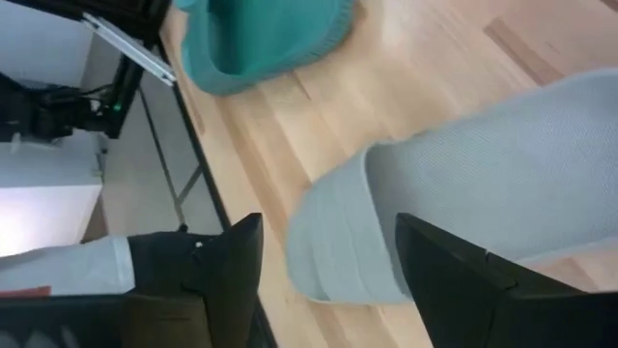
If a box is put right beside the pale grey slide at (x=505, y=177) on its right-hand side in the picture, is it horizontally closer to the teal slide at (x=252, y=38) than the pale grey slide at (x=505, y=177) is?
no
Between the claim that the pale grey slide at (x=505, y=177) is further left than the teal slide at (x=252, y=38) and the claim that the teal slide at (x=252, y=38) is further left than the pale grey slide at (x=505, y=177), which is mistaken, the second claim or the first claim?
the first claim
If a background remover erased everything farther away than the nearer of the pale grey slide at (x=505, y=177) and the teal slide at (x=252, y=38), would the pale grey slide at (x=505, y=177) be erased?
no
